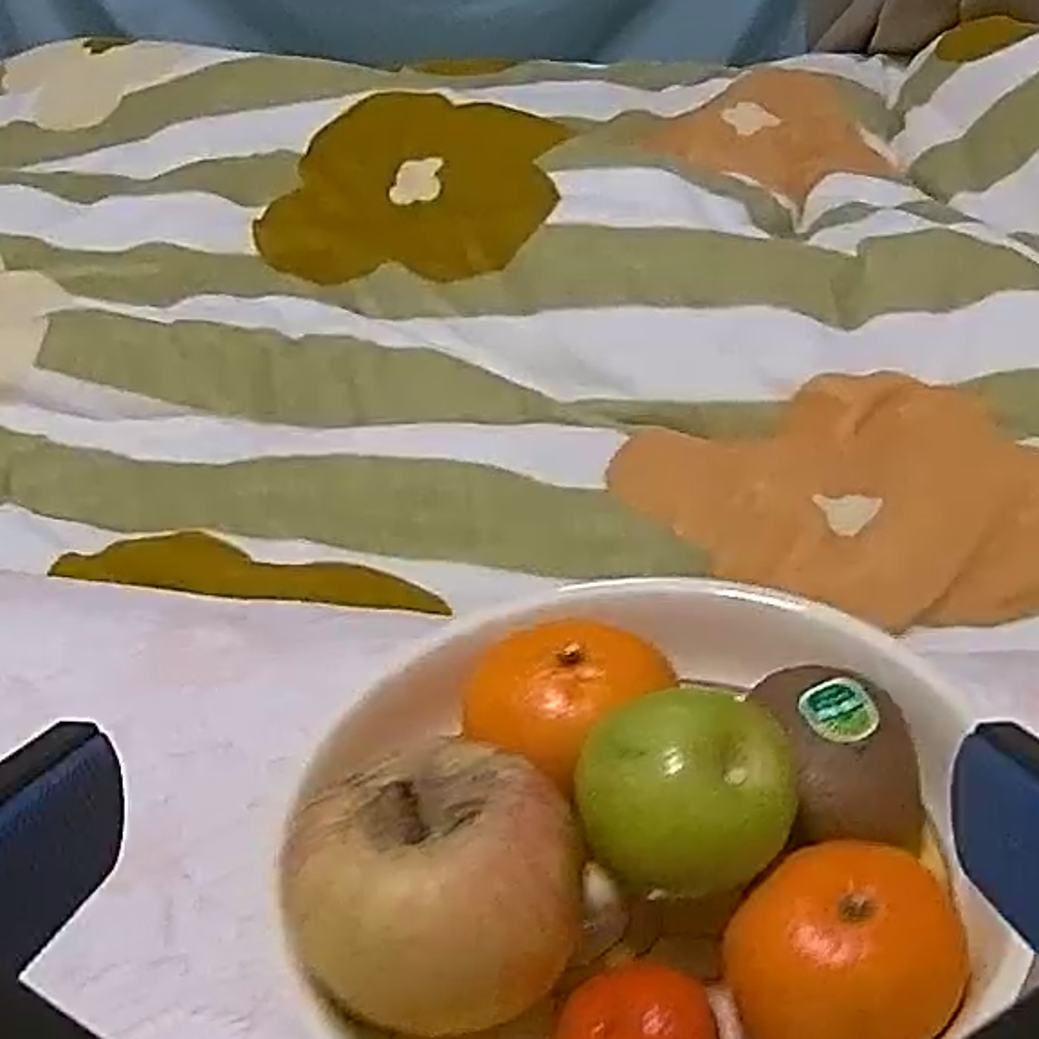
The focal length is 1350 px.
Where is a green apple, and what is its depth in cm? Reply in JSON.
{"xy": [682, 778], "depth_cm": 30.1}
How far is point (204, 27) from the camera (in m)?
1.62
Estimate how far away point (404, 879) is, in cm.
28.5
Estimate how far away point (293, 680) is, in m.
0.43
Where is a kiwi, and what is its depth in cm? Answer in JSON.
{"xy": [852, 745], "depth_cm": 33.9}
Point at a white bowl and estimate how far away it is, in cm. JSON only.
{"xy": [722, 632], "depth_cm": 40.6}
